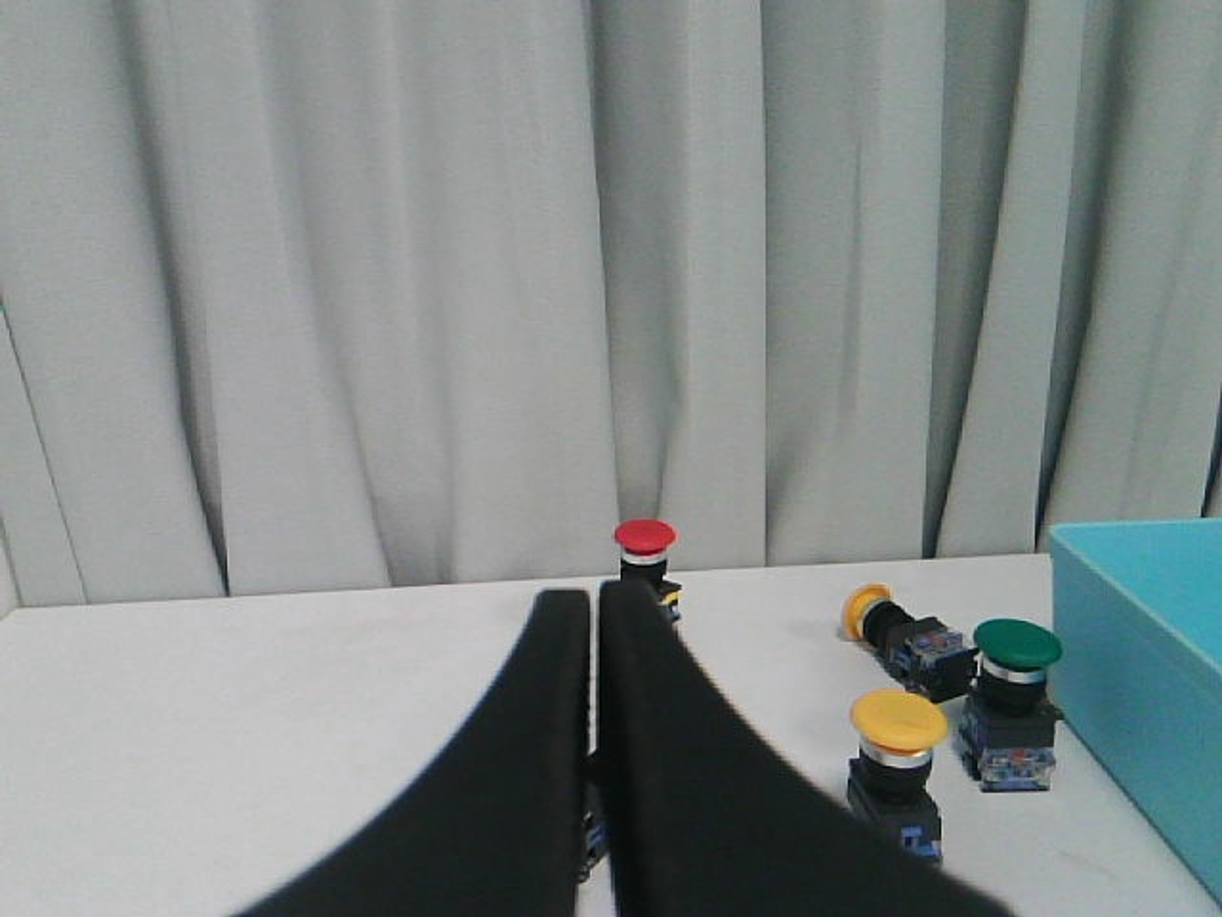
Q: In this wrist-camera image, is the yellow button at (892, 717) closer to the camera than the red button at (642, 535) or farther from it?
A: Closer.
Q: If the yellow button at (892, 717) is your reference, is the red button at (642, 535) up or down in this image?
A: Up.
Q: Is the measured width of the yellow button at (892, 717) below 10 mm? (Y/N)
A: N.
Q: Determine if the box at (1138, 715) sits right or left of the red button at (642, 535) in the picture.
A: Right.
